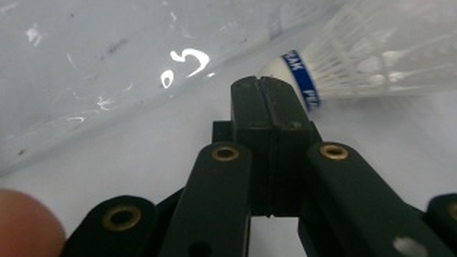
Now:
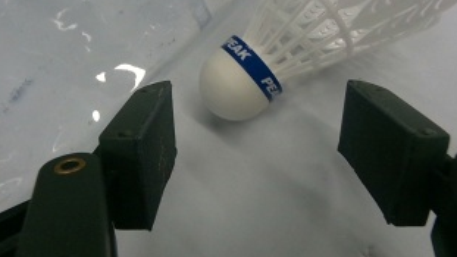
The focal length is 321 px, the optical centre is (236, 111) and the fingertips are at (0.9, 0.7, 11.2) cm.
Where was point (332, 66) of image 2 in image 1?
[370, 99]
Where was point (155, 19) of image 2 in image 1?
[234, 19]
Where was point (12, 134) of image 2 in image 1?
[102, 77]
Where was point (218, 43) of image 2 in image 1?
[279, 52]
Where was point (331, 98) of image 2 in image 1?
[363, 127]
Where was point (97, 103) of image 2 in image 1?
[169, 73]
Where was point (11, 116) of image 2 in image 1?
[105, 64]
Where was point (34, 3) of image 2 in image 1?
out of view
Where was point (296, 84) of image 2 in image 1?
[334, 104]
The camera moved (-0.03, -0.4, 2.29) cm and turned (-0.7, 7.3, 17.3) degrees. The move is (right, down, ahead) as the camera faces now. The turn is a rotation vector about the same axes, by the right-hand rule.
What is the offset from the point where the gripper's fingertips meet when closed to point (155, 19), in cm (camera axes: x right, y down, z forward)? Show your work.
In image 1: (234, 19)
Lens distortion: small
Without the rotation = (234, 19) rotated by (0.7, -7.3, -17.3) degrees = (165, 24)
Disparity in x = 165 - 155 = 10 px
Pixels from centre = 165 - 236 = -71 px
Depth = (focal length · move right - pixels from centre · move ahead) / disparity = (321 · (-0.03) - (-71) · 2.29) / 10 = (-9.63 - (-162.59)) / 10 = 152.96 / 10 = 15.3 cm
Right of the camera = (x - centre x) · depth / focal length = (155 - 236) · 15.3 / 321 = -3.9 cm
Down from the camera = (y - centre y) · depth / focal length = (19 - 111) · 15.3 / 321 = -4.4 cm
Offset = (right, down, depth) - fingertips = (-3.9, -4.4, 15.3) - (0.9, 0.7, 11.2) = (-4.8, -5.1, 4.1) cm
Between the fingers? no
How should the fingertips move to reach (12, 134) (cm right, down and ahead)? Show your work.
In image 1: (102, 77)
Lens distortion: small, but the point shifts too little to triangulate reliably
Depth by eye ≈ 11.9 cm
Right of the camera = (x - centre x) · depth / focal length = (12 - 236) · 11.9 / 321 = -8.3 cm
Down from the camera = (y - centre y) · depth / focal length = (134 - 111) · 11.9 / 321 = 0.9 cm
Offset = (right, down, depth) - fingertips = (-8.3, 0.9, 11.9) - (0.9, 0.7, 11.2) = (-9.2, 0.2, 0.7) cm
Between the fingers? no
